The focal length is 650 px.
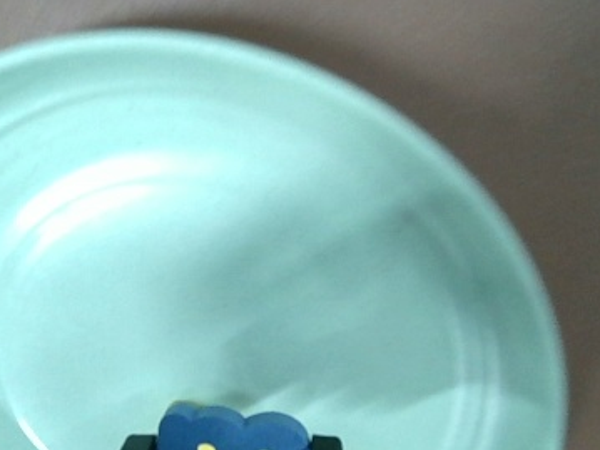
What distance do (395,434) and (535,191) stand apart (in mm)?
79

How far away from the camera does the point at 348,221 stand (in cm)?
16.6

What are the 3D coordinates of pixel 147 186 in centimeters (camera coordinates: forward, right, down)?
(16.9, -4.0, -1.0)

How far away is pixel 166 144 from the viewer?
163 millimetres

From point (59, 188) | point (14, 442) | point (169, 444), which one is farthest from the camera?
point (14, 442)

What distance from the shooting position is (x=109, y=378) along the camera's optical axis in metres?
0.19

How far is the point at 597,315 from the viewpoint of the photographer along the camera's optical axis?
175mm

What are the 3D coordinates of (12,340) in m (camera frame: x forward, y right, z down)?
(0.189, -0.086, 0.035)

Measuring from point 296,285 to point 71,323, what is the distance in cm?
6.8

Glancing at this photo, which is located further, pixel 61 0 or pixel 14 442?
pixel 14 442

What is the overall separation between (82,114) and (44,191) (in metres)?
0.03

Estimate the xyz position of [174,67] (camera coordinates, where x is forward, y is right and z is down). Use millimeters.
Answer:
(144, -28, -35)

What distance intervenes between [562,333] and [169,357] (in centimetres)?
11.0

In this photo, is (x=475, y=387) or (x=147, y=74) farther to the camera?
(x=475, y=387)

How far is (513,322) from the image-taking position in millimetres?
155

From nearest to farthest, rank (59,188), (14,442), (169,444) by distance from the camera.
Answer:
(169,444), (59,188), (14,442)

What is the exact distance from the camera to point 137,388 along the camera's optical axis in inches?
7.53

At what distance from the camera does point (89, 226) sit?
174mm

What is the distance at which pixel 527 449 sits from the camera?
0.17 meters

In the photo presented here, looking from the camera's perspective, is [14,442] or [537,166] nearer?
[537,166]

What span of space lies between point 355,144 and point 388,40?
0.03 metres

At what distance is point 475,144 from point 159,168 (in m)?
0.08

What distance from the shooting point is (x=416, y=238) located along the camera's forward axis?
163mm
